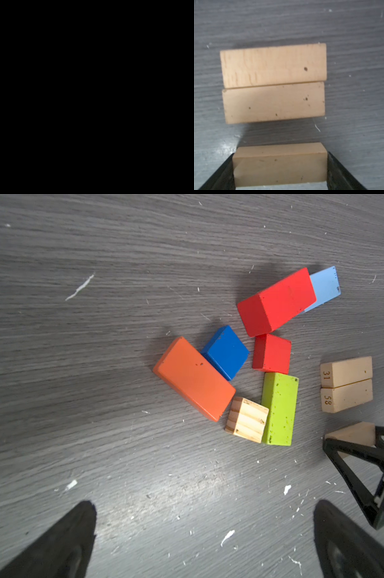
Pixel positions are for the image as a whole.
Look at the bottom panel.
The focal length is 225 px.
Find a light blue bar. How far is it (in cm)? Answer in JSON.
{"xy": [326, 286], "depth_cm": 22.4}
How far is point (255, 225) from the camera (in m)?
0.203
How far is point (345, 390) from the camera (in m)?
0.244
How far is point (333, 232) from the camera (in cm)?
25.2
